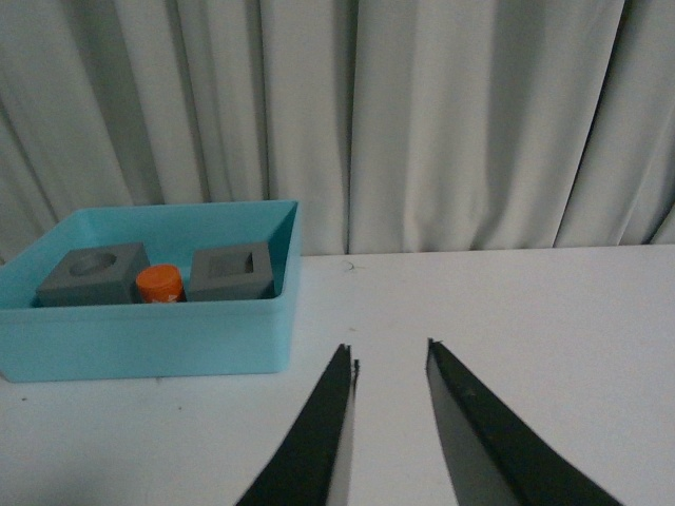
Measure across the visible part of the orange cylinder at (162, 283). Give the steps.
True span ≈ 4.8 cm
Endpoints: (136, 283), (181, 283)
Span in the image = 181 - 136 = 45 px
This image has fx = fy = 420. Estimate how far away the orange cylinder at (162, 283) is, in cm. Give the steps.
Depth = focal length · true span / span in the image = 420 · 4.8 / 45 = 44.8 cm
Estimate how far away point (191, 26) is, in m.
0.47
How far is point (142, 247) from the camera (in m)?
0.53
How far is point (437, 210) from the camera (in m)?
0.62
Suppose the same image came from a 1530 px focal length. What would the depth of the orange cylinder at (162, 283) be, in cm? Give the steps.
Depth = focal length · true span / span in the image = 1530 · 4.8 / 45 = 163.2 cm
